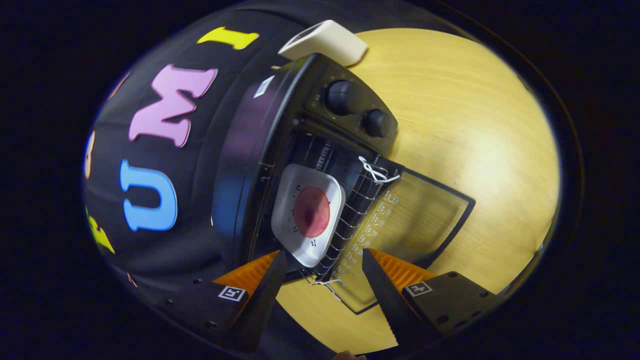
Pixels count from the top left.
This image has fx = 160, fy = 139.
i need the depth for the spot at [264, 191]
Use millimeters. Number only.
116
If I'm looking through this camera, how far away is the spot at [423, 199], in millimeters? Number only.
204
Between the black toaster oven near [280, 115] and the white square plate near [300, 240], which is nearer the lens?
black toaster oven
